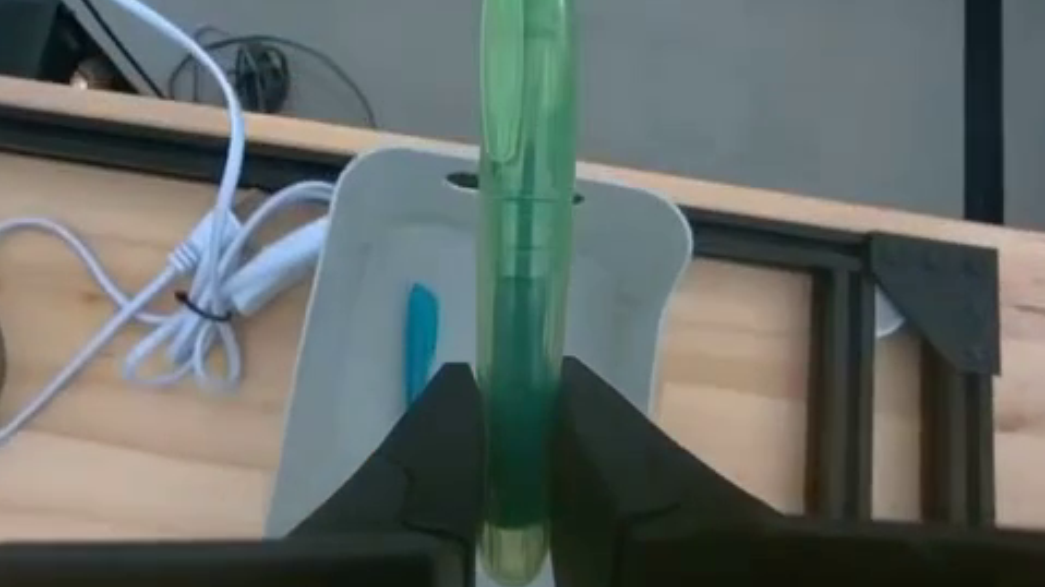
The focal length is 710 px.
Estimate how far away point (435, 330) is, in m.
0.335
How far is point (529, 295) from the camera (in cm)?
9.0
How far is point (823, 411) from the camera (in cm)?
32.1
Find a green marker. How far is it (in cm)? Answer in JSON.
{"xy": [526, 29], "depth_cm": 8.4}
